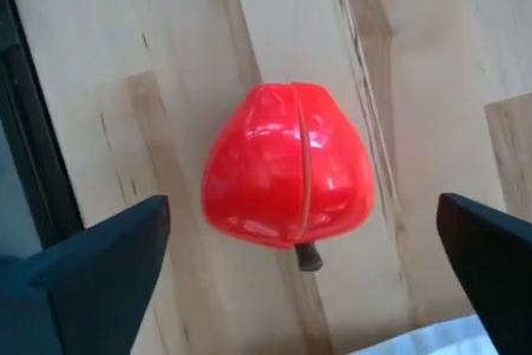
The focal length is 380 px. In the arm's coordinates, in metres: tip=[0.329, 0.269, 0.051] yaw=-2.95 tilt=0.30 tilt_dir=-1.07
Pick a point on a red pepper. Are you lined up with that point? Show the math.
Red pepper: at (287, 181)
Where the gripper would land: (305, 201)
Error right in the picture ≈ -0.006 m
Error up in the picture ≈ 0.006 m
Picture right, in the arm's axes = (cos(yaw), sin(yaw)) = (cos(-2.95), sin(-2.95)) = (-0.982, -0.190)
Picture up, in the arm's axes = (-sin(yaw), cos(yaw)) = (0.190, -0.982)
Move = error right · picture right + error up · picture up = -0.006 · (-0.982, -0.190) + 0.006 · (0.190, -0.982) = (0.007, -0.005) m
Target = tip + move = (0.329, 0.269) + (0.007, -0.005) = (0.336, 0.264) m
Distance to move = √(0.007² + (-0.005)²) = 0.009 m
Lined up (within 0.02 m)? 0.009 < 0.02, so yes
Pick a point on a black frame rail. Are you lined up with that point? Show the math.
Black frame rail: at (25, 144)
Where the gripper would land: (305, 201)
Error right in the picture ≈ -0.126 m
Error up in the picture ≈ 0.014 m
Picture right, in the arm's axes = (cos(yaw), sin(yaw)) = (cos(-2.95), sin(-2.95)) = (-0.982, -0.190)
Picture up, in the arm's axes = (-sin(yaw), cos(yaw)) = (0.190, -0.982)
Move = error right · picture right + error up · picture up = -0.126 · (-0.982, -0.190) + 0.014 · (0.190, -0.982) = (0.126, 0.010) m
Target = tip + move = (0.329, 0.269) + (0.126, 0.010) = (0.455, 0.279) m
Distance to move = √(0.126² + 0.010²) = 0.126 m
Lined up (within 0.02 m)? 0.126 ≥ 0.02, so no
